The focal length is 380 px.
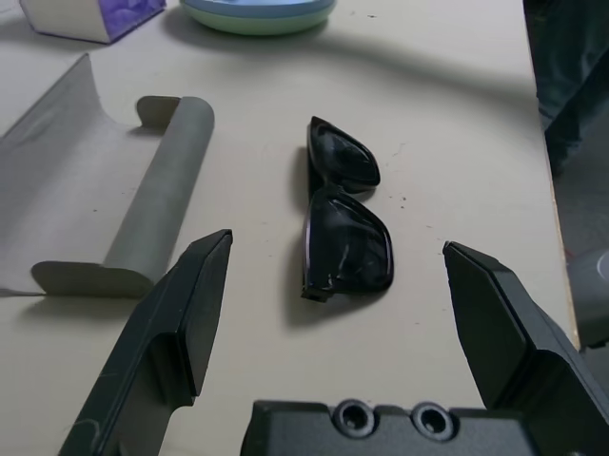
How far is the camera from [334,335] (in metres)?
0.21

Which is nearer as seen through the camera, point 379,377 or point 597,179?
point 379,377

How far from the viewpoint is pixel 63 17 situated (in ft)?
1.33

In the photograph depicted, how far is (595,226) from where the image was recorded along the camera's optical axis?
1325 millimetres

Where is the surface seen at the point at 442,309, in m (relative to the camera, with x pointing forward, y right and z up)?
(0.220, 0.082, -0.047)

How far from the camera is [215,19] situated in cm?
43.5

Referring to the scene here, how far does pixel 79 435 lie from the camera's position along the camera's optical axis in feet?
0.20

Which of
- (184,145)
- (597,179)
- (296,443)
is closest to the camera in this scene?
(296,443)

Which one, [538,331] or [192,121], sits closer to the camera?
[538,331]

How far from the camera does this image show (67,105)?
0.27 metres

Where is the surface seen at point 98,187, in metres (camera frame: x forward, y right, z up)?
(0.275, -0.151, 0.031)

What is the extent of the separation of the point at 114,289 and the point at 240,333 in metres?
0.07

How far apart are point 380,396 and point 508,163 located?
0.762ft

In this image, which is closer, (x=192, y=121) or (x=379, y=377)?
(x=379, y=377)

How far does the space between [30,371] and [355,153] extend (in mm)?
243

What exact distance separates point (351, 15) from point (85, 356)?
521 mm

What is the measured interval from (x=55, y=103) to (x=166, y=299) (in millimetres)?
241

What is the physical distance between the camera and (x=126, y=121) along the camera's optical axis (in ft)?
1.09

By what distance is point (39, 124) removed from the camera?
0.24 m

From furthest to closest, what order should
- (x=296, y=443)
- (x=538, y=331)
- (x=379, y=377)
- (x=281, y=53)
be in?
(x=281, y=53)
(x=379, y=377)
(x=538, y=331)
(x=296, y=443)

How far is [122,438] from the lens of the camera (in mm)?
66

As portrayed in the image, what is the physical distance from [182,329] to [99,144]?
27.8 centimetres

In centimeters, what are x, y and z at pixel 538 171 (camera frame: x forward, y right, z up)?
(30.9, 19.4, 4.9)
